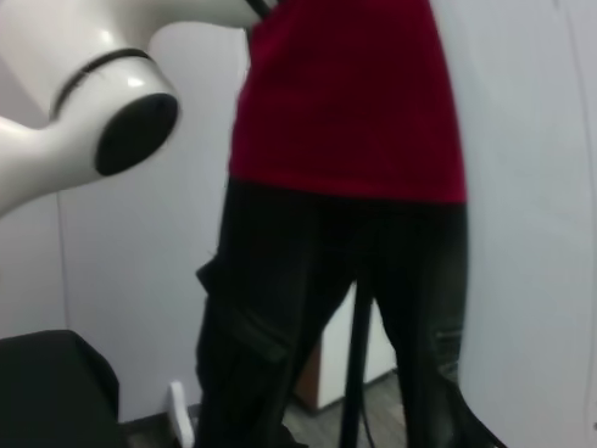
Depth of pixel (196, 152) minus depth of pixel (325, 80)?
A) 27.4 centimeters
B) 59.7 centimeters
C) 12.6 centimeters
B
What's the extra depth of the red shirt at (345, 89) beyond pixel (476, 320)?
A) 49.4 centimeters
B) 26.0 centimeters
A
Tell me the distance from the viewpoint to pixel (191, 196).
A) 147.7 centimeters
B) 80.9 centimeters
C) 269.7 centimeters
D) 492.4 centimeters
A
